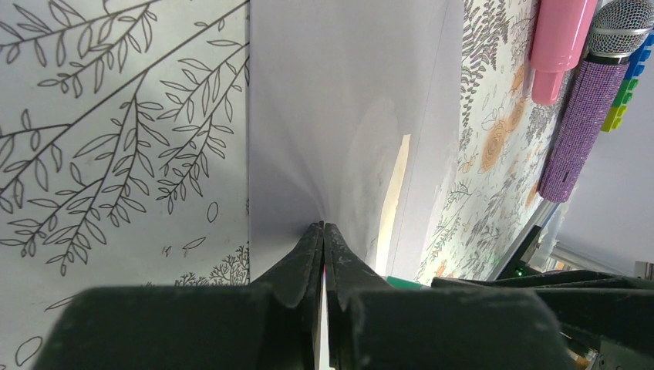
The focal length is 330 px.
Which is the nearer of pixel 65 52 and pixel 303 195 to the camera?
pixel 65 52

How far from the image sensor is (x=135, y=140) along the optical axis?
8.9 centimetres

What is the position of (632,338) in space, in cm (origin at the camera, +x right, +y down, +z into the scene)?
(9.3, 4.6, 10.1)

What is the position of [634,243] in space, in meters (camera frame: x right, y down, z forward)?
(0.619, 0.112, 0.664)

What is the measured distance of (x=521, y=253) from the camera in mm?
503

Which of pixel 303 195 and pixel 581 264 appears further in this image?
pixel 581 264

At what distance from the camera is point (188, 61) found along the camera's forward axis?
91mm

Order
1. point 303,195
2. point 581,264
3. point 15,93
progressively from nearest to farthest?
point 15,93
point 303,195
point 581,264

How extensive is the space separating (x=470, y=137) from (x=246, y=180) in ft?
0.595

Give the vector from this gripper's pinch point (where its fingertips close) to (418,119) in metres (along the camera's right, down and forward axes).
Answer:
(0.051, -0.056, 0.032)

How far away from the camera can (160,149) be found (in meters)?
0.094

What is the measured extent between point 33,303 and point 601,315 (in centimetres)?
16.8

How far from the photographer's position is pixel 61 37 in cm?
7.1

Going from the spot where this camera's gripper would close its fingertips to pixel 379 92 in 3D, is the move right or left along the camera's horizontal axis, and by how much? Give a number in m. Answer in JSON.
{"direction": "right", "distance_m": 0.026}

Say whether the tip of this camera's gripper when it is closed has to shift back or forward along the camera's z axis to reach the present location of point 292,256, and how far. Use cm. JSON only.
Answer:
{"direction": "back", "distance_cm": 4.8}

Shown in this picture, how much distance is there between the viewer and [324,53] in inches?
4.80

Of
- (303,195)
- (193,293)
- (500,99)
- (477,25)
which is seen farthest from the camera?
(500,99)

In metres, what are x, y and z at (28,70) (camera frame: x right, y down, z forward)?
(-0.064, -0.025, 0.070)

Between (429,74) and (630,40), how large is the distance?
11.79 inches

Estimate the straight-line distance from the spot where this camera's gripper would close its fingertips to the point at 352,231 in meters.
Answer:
0.031

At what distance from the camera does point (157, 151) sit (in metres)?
0.094

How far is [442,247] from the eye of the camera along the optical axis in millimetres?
279

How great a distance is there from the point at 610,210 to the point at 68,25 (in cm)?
86.1

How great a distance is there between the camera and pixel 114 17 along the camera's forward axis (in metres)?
0.076

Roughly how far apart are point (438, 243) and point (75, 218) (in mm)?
243

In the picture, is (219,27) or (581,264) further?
(581,264)

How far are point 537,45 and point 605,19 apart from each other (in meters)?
0.155
